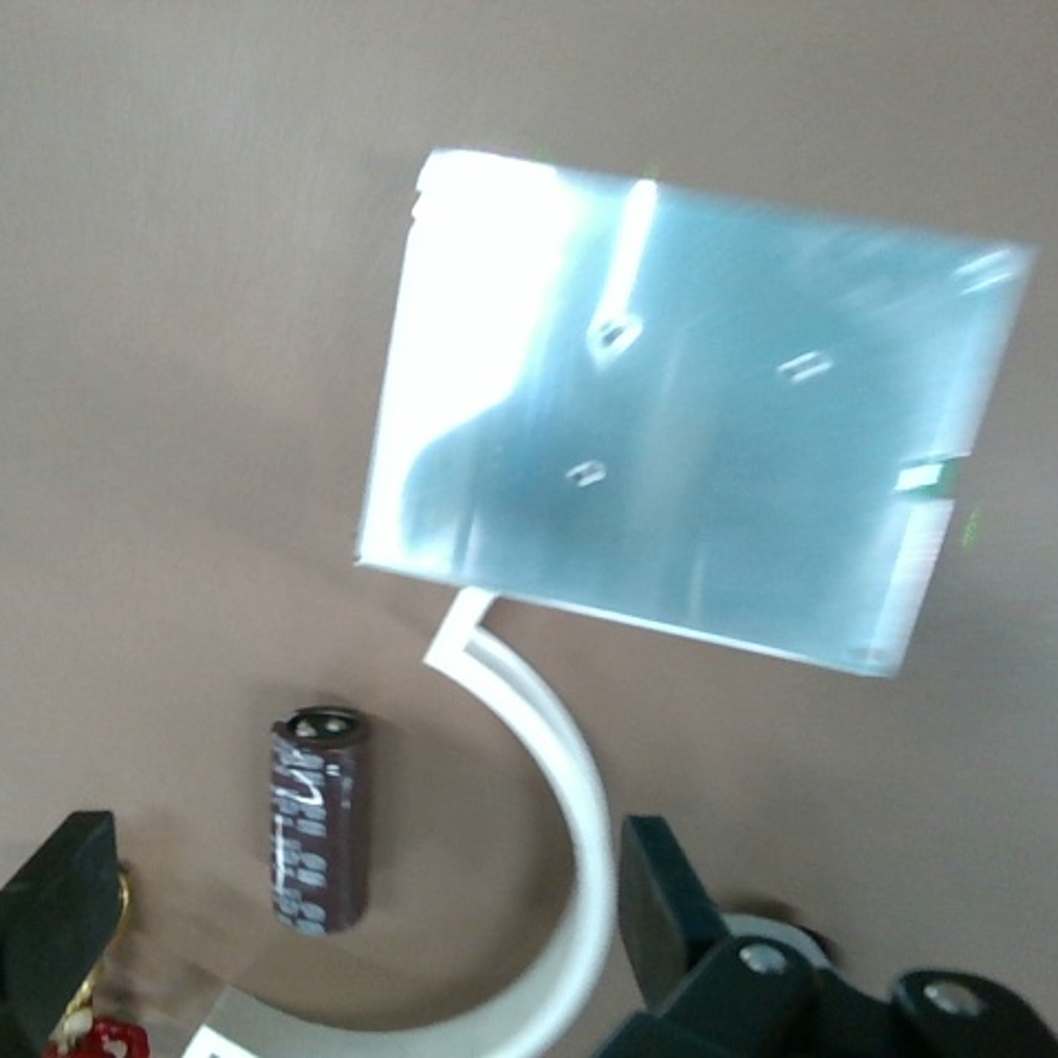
Question: What's the minimum gripper opening that fits around the shiny square metal plate @ (679, 408)?
Answer: Just about 13.2 cm.

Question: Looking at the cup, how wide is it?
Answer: I can't tell, because I don't see any cup.

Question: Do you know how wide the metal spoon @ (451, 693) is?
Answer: This image doesn't seem to have a metal spoon in it.

